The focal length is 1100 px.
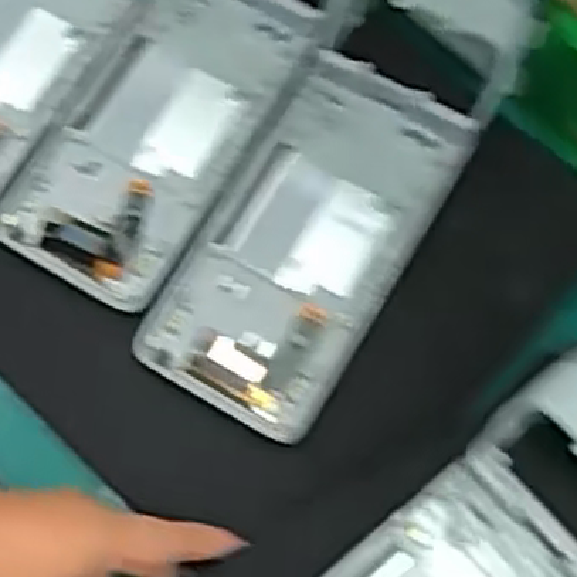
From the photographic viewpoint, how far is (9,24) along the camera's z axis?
1.699ft

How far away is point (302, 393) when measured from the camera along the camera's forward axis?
46.8cm

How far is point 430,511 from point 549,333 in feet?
0.324

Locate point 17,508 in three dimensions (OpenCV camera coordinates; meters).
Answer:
(-0.099, 0.080, 0.393)

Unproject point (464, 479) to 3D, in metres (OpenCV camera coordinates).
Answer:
(0.065, 0.071, 0.420)

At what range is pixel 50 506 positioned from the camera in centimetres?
39.9

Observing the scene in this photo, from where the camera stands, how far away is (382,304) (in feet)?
1.571

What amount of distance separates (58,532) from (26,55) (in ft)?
0.779

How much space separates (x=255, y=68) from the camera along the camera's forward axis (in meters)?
0.511

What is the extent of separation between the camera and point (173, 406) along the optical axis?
0.466m

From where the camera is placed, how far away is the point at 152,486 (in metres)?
0.461

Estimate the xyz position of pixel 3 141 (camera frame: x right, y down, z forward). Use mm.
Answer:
(-131, -68, 494)

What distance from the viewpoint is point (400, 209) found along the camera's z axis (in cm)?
49.1

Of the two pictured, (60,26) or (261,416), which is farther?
(60,26)

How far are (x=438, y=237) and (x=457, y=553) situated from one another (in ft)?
0.456

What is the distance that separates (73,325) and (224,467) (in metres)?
0.091

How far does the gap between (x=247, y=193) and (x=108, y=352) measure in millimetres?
94

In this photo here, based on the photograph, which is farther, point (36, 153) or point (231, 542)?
point (36, 153)

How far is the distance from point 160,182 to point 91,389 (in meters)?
0.098

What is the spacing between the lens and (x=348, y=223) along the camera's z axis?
490 mm
